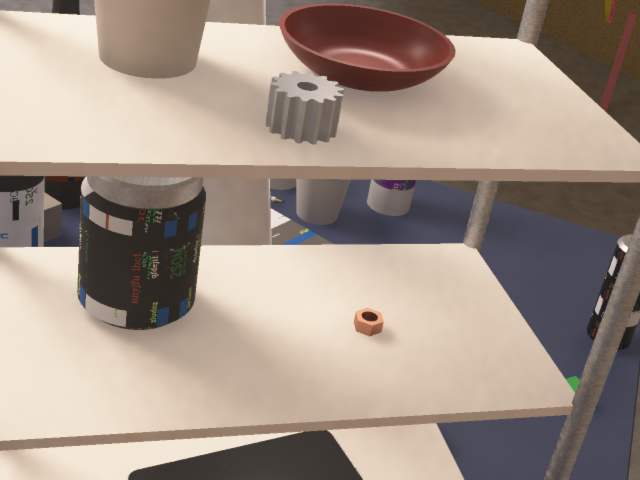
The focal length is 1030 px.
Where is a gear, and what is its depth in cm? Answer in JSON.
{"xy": [304, 107], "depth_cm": 47.5}
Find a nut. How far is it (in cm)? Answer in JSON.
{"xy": [368, 322], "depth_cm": 62.5}
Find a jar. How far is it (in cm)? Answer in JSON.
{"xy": [139, 248], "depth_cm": 56.2}
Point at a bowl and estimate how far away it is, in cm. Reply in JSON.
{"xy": [365, 46], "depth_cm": 59.2}
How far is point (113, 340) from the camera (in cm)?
58.7
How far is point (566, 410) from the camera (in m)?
0.601
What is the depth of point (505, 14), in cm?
518.4
